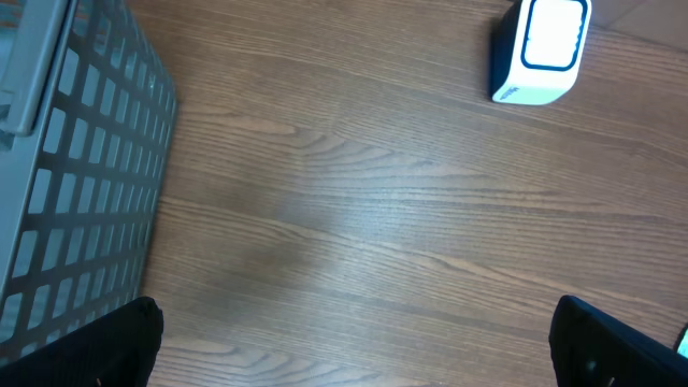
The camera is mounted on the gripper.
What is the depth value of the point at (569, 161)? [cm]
Its depth is about 48.8 centimetres.
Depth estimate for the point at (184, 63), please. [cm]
I'd say 44.4 centimetres.
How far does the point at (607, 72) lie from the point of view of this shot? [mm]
I'd say 503 millimetres.
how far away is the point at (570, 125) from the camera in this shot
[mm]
Depth: 492 millimetres.
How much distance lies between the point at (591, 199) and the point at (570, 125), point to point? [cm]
That's roughly 10.9 centimetres.
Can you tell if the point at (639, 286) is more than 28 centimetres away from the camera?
Yes.
